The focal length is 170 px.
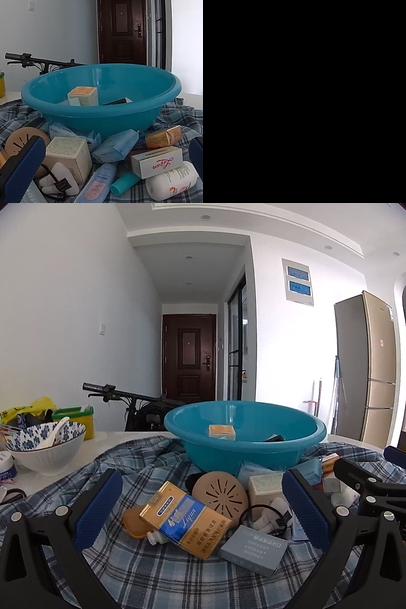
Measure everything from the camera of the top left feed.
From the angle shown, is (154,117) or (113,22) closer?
(154,117)

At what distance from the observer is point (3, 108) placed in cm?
42.9

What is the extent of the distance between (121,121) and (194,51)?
59.03 inches

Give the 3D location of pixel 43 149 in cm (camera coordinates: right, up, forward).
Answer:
(-3.9, -3.3, 10.9)

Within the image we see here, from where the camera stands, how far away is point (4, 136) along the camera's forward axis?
0.305 metres

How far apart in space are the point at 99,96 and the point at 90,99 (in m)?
0.097

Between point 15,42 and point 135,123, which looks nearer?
point 135,123

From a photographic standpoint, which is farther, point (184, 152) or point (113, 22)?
point (113, 22)

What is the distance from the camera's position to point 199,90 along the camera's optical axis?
1518mm

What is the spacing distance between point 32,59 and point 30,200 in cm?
80.4

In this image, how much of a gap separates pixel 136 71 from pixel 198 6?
134.0cm

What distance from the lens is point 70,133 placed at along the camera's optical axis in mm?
239

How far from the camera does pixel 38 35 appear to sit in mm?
1480

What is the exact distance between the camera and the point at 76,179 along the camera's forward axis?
0.689ft

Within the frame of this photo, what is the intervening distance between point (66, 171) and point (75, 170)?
0.013 meters

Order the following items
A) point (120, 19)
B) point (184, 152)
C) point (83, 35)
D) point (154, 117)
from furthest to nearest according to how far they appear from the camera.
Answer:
point (120, 19) → point (83, 35) → point (154, 117) → point (184, 152)

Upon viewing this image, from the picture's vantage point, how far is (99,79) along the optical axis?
51.8 cm

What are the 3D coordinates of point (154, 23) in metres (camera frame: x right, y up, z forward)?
(1.020, 1.508, 2.911)

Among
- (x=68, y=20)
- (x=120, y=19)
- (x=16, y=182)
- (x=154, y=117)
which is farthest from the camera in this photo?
(x=120, y=19)

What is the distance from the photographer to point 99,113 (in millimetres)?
221

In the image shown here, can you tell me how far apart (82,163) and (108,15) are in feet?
14.146

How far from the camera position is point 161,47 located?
2585 mm

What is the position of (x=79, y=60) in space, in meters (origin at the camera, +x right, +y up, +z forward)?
(-0.379, 0.679, 2.800)
